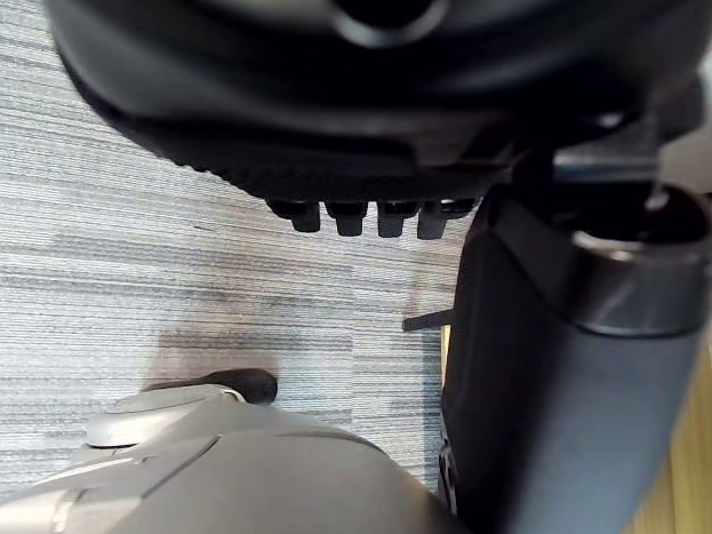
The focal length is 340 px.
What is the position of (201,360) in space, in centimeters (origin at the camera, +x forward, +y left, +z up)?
(49.1, 22.1, -13.5)

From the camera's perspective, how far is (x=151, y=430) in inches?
9.54

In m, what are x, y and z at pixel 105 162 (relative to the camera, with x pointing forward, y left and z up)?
(0.495, 0.348, 0.144)

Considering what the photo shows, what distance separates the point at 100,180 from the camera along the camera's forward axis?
1.607 ft

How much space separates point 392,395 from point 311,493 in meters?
0.531

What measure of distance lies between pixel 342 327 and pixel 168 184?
33.6 centimetres

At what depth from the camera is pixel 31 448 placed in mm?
420

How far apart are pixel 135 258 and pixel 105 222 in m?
0.062

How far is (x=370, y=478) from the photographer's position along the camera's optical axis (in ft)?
0.236

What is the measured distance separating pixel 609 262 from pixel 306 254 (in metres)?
0.534

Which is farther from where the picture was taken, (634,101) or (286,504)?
(286,504)

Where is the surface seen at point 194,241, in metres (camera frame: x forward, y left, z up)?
(0.513, 0.237, 0.036)

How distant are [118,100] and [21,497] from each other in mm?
93

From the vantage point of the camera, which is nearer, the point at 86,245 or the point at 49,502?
the point at 49,502

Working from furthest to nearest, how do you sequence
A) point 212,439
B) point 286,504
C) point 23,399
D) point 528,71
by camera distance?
point 23,399 → point 212,439 → point 286,504 → point 528,71

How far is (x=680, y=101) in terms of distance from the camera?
0.041 metres

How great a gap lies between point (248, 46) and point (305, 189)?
3.0cm

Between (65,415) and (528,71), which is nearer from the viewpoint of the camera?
(528,71)

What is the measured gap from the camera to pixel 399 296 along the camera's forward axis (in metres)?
0.595

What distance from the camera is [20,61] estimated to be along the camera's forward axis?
482 millimetres

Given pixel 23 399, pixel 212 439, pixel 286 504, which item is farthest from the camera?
pixel 23 399

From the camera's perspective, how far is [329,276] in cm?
56.4

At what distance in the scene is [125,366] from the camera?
0.463 metres
